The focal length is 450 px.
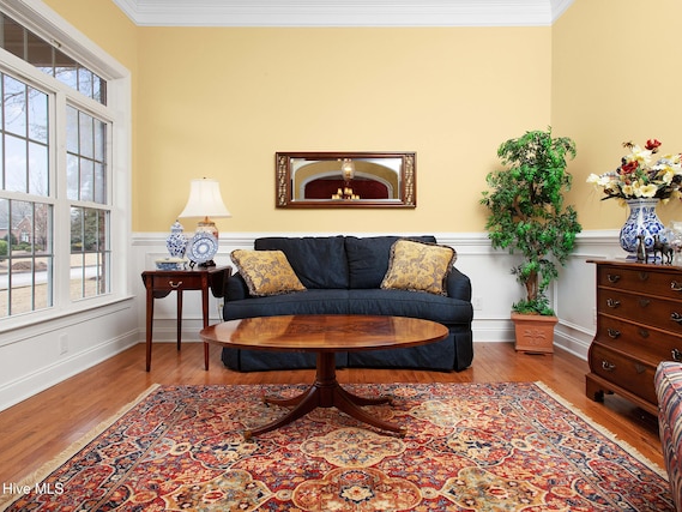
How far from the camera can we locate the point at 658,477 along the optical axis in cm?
163

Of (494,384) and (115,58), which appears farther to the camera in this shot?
(115,58)

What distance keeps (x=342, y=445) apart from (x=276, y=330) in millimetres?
575

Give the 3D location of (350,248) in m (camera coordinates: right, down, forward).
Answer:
(0.08, -0.06, 3.75)

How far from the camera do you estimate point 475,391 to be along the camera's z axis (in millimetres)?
2597

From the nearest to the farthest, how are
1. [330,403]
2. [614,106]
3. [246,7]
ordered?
[330,403]
[614,106]
[246,7]

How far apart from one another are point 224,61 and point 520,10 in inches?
105

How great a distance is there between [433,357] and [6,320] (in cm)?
257

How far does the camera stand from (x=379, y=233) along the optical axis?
402 centimetres

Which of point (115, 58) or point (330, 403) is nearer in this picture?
point (330, 403)

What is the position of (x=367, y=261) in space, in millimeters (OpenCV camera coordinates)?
(217, 50, 3675)

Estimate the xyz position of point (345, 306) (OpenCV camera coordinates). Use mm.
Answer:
(34, 353, 3129)

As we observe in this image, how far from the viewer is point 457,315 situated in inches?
120

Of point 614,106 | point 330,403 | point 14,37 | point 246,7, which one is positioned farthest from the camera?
point 246,7

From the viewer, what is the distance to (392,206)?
13.1 feet

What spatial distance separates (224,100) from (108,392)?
2606 millimetres

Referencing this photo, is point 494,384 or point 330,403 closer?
point 330,403

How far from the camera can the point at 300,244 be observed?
12.3 feet

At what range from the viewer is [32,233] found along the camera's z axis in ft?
9.00

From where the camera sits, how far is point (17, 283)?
262 cm

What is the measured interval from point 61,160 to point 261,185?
5.08 ft

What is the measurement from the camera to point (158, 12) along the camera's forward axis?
394 cm

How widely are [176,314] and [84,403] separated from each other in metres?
1.58
